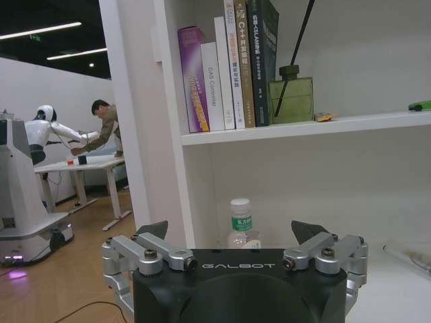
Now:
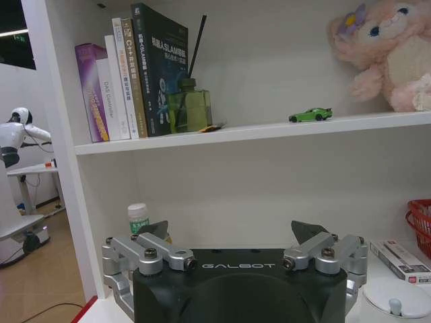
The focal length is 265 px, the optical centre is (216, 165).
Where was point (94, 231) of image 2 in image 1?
[194, 227]
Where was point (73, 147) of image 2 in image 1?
[181, 137]
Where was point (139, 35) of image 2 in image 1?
[254, 16]
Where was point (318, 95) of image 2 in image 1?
[419, 85]
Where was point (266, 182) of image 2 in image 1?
[354, 177]
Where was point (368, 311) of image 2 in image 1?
out of view
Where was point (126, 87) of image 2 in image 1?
[235, 73]
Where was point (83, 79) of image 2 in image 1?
[184, 64]
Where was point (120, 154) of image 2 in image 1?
[203, 147]
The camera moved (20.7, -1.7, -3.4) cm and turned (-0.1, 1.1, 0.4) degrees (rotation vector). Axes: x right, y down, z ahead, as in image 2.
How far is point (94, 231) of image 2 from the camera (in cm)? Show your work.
Same point in image 1: (194, 227)
Lens distortion: small
With the camera's turn undone = (194, 227) rotated by (0.1, -1.1, -0.4) degrees = (189, 227)
Parallax in x = 189 - 94 = 95 px
Pixels from centre = 189 - 216 = -27 px
Depth = (focal length * move right - pixels from centre * move ahead) / parallax = (265 * 20.7 - (-27) * (-3.4)) / 95 = (5485.5 - 91.8) / 95 = 5393.7 / 95 = 56.8 cm
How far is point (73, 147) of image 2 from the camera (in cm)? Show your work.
Same point in image 1: (181, 137)
Lens distortion: small
With the camera's turn undone = (181, 137) rotated by (0.1, -1.1, -0.4) degrees = (176, 137)
Parallax in x = 176 - 73 = 103 px
Pixels from centre = 176 - 216 = -40 px
Depth = (focal length * move right - pixels from centre * move ahead) / parallax = (265 * 20.7 - (-40) * (-3.4)) / 103 = (5485.5 - 136) / 103 = 5349.5 / 103 = 51.9 cm
